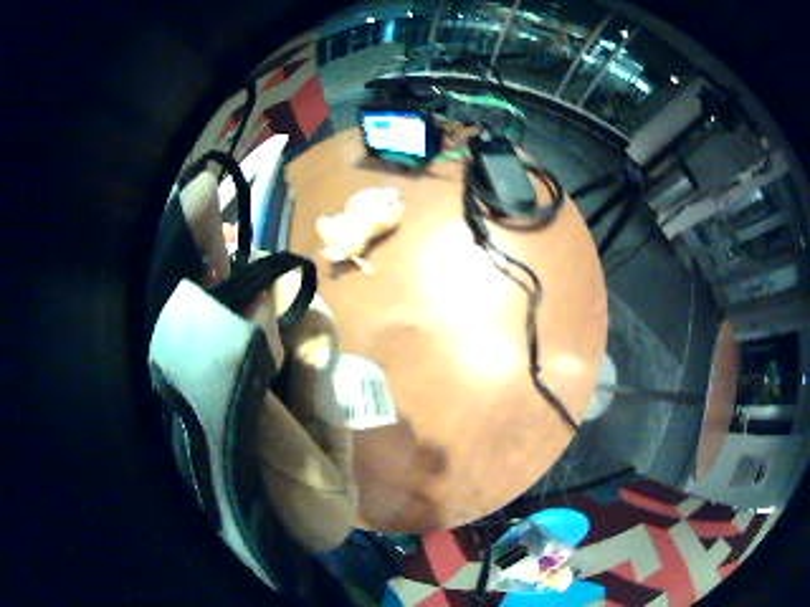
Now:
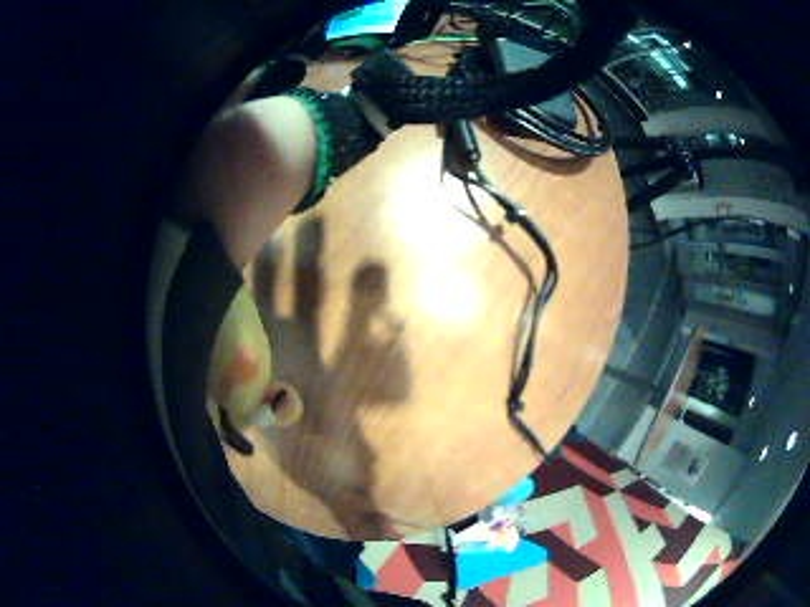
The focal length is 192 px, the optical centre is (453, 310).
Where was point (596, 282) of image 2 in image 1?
[575, 289]
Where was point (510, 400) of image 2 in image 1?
[531, 368]
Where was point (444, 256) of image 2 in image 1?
[480, 285]
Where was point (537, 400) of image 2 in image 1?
[553, 371]
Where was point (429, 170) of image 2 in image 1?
[468, 246]
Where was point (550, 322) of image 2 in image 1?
[547, 316]
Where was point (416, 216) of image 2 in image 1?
[465, 268]
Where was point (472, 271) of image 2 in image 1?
[495, 291]
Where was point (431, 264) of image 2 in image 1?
[475, 289]
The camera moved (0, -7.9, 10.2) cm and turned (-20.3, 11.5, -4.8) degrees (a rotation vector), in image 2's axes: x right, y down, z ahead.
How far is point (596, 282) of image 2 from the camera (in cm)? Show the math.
Match in image 1: (575, 289)
Lens distortion: too large to triangulate
Estimated depth: about 14.7 cm
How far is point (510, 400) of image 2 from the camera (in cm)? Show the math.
Match in image 1: (531, 368)
Lens distortion: too large to triangulate
Estimated depth: about 13.8 cm
